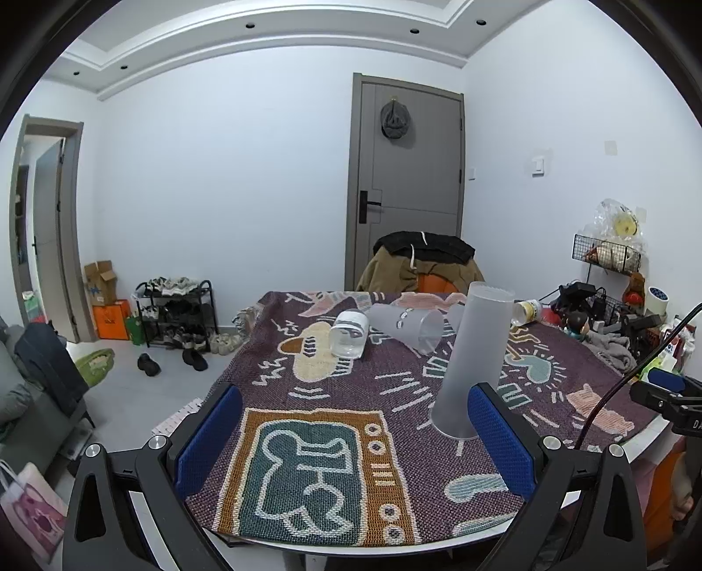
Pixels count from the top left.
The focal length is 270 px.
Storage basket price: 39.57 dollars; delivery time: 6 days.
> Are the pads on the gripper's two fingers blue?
Yes, they are blue
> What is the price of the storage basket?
39.57 dollars
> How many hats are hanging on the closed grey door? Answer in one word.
One
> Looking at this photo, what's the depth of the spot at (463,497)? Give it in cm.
20.6
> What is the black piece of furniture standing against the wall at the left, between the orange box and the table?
A shoe rack
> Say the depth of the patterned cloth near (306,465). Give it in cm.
25.0
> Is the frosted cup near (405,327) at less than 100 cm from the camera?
yes
